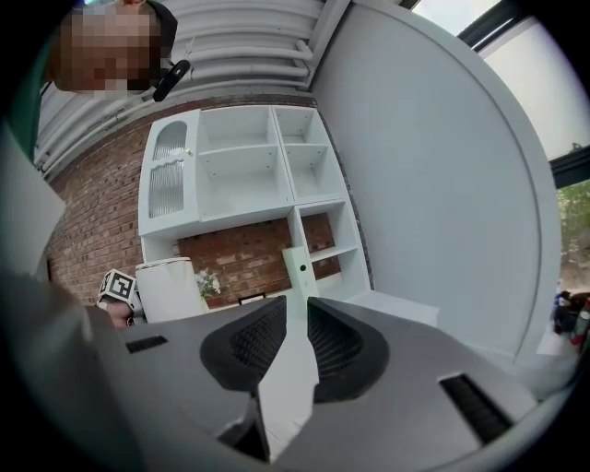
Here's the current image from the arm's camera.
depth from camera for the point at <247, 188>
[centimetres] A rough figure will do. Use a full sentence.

Along the camera's viewing axis, the point at <247, 188> is 81 centimetres out.

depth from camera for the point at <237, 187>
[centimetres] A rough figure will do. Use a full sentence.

Along the camera's viewing axis, the point at <237, 187> is 80 centimetres out.

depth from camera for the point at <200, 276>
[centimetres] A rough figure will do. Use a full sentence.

Along the camera's viewing axis, the point at <200, 276> is 50 centimetres out.

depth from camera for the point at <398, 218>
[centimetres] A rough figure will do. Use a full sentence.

Along the camera's viewing axis, the point at <398, 218> is 79 centimetres out.

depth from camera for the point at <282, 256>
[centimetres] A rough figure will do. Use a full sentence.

Along the camera's viewing axis, the point at <282, 256> is 90 centimetres out.

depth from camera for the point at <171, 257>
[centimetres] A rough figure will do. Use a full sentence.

Along the camera's viewing axis, the point at <171, 257> is 62 centimetres out.

